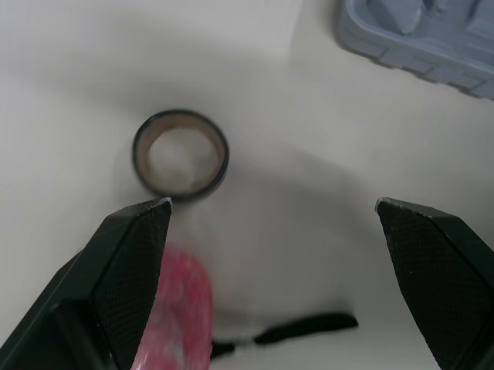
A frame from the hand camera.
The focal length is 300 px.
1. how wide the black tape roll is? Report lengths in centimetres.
Roughly 4.3 cm
